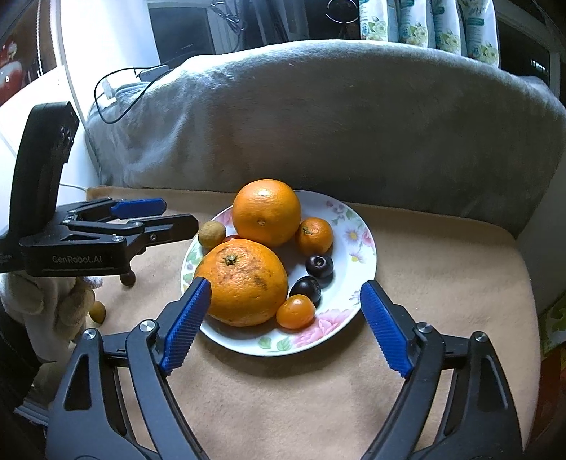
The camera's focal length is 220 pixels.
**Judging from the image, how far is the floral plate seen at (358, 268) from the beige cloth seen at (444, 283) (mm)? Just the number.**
91

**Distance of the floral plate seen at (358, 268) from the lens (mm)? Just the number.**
174

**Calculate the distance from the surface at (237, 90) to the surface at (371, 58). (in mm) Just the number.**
129

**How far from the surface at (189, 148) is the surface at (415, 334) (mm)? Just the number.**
279

